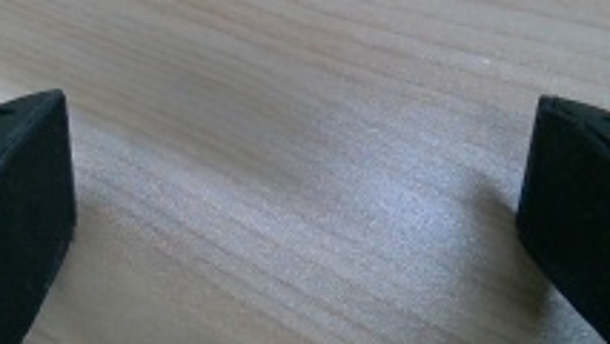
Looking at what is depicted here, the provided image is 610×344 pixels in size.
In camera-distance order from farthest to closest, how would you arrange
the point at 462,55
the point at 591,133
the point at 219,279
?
the point at 462,55 → the point at 219,279 → the point at 591,133

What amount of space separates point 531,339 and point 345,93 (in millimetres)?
51

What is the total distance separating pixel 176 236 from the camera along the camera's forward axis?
103 mm

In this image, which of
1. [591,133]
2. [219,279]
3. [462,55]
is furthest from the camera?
[462,55]

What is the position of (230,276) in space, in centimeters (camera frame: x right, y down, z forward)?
(-1.2, 1.7, 10.2)

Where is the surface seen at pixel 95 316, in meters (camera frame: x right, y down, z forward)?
(-0.033, 0.023, 0.097)

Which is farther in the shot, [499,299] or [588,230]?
[499,299]

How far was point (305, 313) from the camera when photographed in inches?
3.96

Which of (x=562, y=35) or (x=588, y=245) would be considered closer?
(x=588, y=245)

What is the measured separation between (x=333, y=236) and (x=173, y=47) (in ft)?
0.155

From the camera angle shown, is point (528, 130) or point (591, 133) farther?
point (528, 130)

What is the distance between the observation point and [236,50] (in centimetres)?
11.8

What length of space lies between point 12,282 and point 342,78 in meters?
0.070

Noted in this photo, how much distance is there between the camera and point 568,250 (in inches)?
3.37

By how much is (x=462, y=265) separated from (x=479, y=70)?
38 millimetres

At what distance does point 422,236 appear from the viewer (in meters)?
0.107

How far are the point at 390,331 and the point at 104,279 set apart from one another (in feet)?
0.151

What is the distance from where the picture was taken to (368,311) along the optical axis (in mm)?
102

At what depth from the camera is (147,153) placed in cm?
10.8

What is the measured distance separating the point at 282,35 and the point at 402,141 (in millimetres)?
31

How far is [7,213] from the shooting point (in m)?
0.067

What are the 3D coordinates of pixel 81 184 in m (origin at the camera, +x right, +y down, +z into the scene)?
(-0.039, 0.002, 0.105)

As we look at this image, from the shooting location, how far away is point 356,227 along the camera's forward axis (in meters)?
0.107
